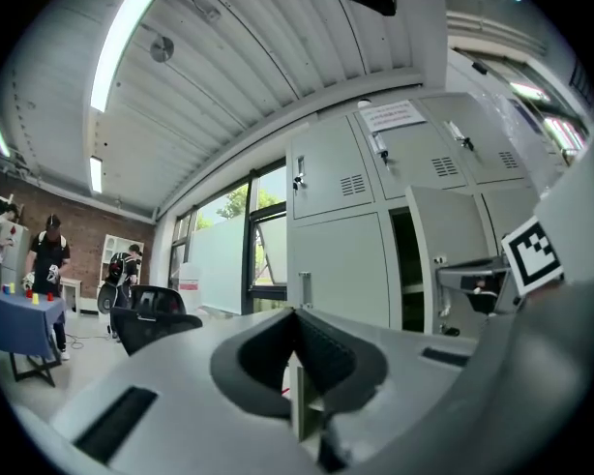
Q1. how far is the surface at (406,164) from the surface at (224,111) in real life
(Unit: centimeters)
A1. 182.0

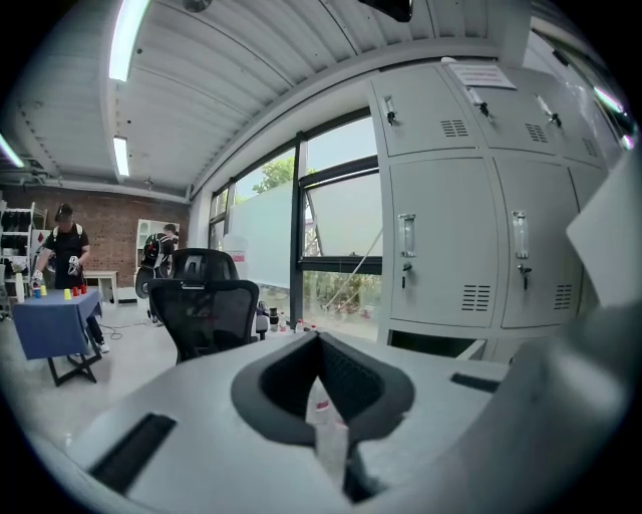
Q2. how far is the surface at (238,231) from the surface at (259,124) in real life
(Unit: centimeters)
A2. 156.0

